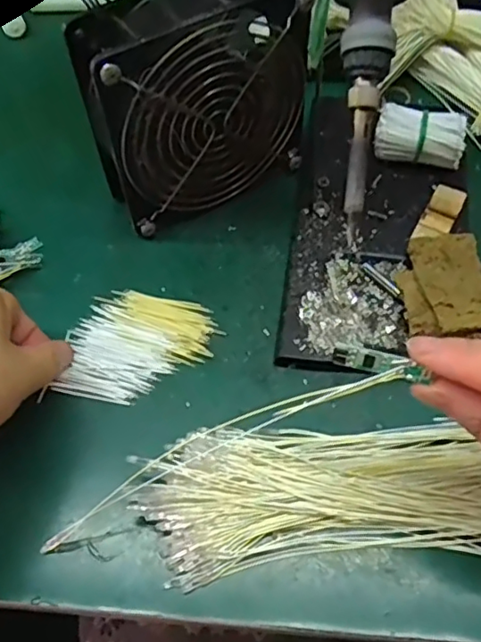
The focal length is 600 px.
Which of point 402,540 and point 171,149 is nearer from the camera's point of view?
point 402,540

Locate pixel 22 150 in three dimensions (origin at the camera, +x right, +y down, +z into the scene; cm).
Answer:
(-15.4, -12.0, 42.2)

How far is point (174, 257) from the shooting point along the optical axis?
1.187 feet

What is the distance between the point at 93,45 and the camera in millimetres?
302

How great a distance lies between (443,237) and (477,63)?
0.503 ft

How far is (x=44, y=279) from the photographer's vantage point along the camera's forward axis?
0.359 meters

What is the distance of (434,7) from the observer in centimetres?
40.2

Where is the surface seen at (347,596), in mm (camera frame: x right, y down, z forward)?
(48, 124, 265)

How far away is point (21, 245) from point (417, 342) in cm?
25.4

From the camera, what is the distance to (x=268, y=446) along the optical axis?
0.285 metres

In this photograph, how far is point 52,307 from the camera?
344 millimetres

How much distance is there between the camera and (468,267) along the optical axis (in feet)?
1.076

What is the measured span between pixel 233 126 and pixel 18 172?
0.167 meters

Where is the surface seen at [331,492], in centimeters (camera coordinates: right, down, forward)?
(4.2, 7.9, 27.3)

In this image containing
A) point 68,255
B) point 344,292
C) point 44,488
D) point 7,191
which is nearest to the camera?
point 44,488

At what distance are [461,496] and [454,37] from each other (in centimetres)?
31.2

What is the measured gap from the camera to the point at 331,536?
274 mm

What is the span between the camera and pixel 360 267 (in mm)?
343

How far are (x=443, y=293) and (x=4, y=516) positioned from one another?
25.0cm

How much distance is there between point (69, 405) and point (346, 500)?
0.151 m

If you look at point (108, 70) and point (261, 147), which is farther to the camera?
point (261, 147)

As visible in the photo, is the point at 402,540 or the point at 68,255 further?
the point at 68,255

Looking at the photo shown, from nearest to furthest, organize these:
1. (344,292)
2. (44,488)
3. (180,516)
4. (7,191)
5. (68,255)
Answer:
(180,516), (44,488), (344,292), (68,255), (7,191)
